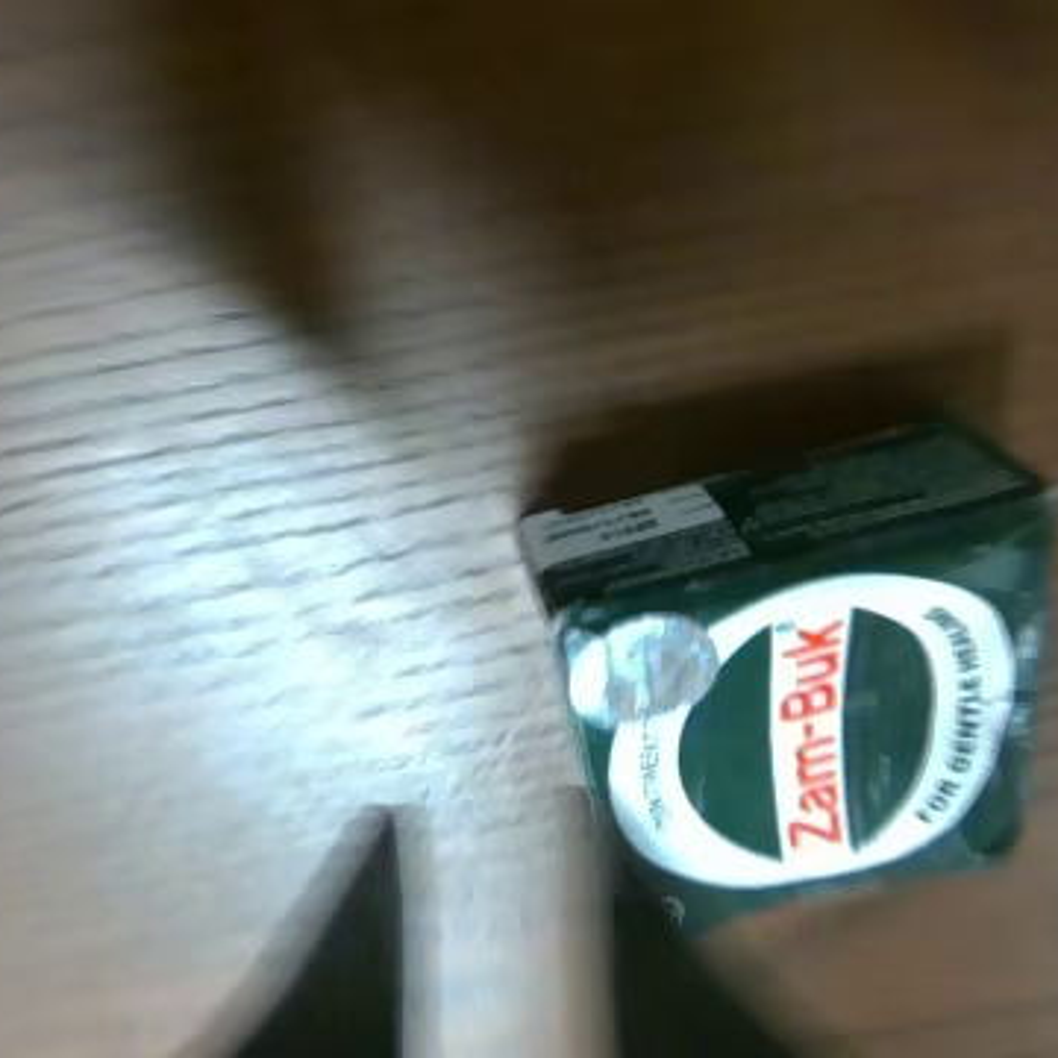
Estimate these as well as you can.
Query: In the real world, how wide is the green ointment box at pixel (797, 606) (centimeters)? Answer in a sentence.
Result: The width of the green ointment box at pixel (797, 606) is 6.0 centimeters.
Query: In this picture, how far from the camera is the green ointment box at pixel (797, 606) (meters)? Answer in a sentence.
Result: The distance between the lens and the green ointment box at pixel (797, 606) is 0.111 meters.
